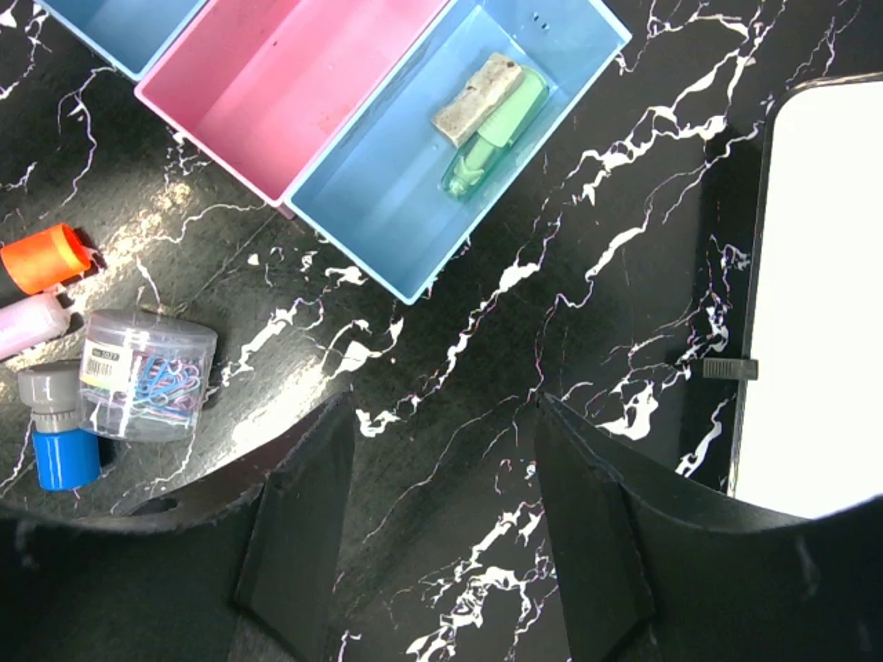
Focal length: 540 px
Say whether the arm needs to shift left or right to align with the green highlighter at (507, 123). Right, as far as I can tell.
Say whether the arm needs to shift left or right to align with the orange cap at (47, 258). Left, as far as I can tell.
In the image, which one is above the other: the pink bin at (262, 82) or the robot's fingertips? The pink bin at (262, 82) appears above the robot's fingertips in the image.
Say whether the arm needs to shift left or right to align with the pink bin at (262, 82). Left, as far as I can tell.
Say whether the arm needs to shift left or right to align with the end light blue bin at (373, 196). Left, as far as I can tell.
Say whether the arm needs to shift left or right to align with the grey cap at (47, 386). Left, as far as I can tell.
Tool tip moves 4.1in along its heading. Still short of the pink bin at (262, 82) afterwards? yes
